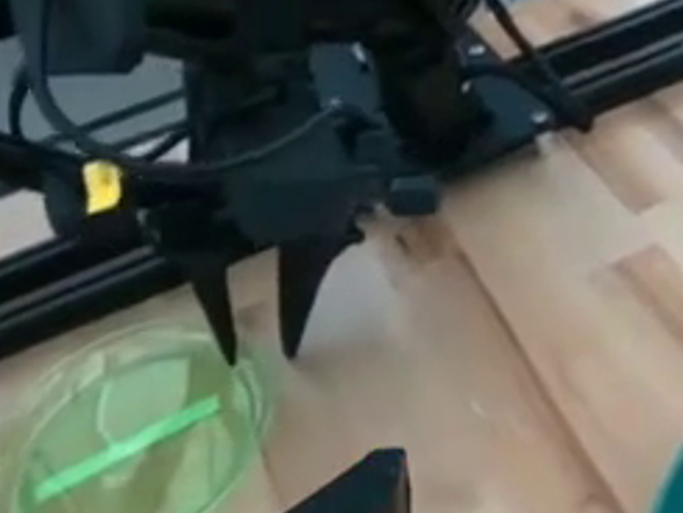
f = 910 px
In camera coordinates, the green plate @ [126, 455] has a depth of 47.8cm.
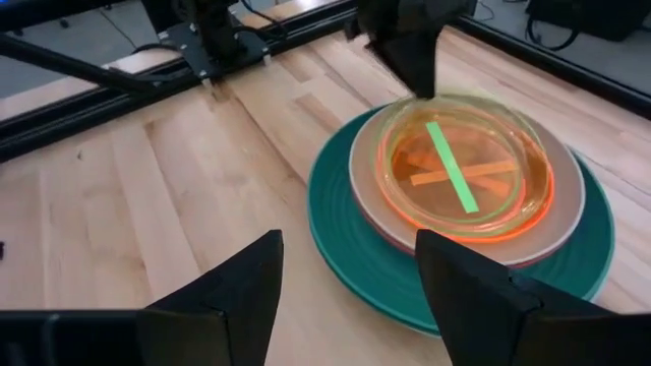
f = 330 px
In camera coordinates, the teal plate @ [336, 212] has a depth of 30.5cm.
